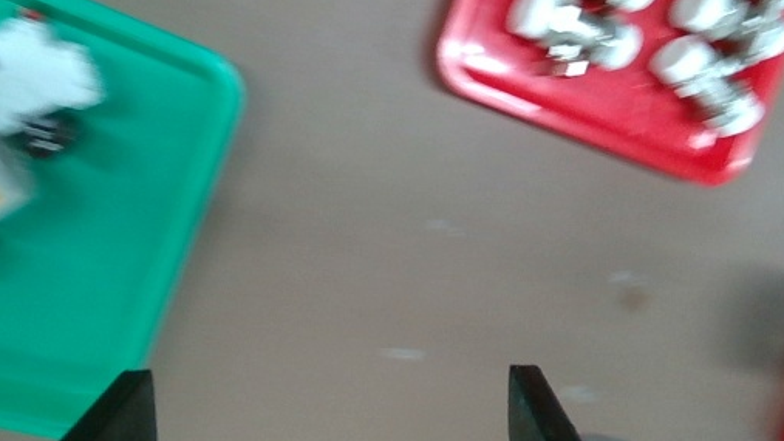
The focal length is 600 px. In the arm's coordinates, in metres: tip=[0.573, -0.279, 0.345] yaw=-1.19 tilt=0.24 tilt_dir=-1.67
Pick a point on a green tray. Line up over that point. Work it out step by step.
Green tray: pixel (105, 283)
Going straight down, the gripper lands at: (269, 146)
Offset right in the image: about -0.138 m
Offset up in the image: about -0.104 m
Image right, in the arm's axes = (cos(yaw), sin(yaw)) = (cos(-1.19), sin(-1.19)) = (0.372, -0.928)
Image up, in the arm's axes = (-sin(yaw), cos(yaw)) = (0.928, 0.372)
Move = offset right * image right + offset up * image up = -0.138 * (0.372, -0.928) + (-0.104) * (0.928, 0.372) = (-0.148, 0.089) m
Target = tip + move = (0.573, -0.279) + (-0.148, 0.089) = (0.425, -0.190) m
Length of the move = sqrt((-0.148)^2 + 0.089^2) = 0.173 m
Already lined up (within 0.02 m)? 0.173 >= 0.02, so no
